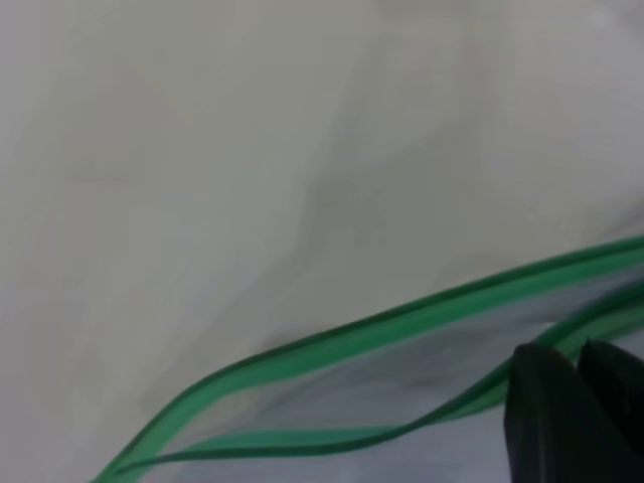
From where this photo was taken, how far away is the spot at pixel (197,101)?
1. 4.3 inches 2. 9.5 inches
2
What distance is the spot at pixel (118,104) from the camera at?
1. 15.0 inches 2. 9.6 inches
2
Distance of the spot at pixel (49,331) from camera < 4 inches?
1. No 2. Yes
1
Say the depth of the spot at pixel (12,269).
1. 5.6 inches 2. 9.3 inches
2
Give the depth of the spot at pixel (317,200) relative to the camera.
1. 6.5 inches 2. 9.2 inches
2
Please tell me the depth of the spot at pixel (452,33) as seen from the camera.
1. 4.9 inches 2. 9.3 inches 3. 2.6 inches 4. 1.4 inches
2
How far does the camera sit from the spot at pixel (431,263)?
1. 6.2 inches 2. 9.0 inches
2
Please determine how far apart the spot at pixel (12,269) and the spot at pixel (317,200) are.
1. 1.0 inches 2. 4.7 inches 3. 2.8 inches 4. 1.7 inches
2
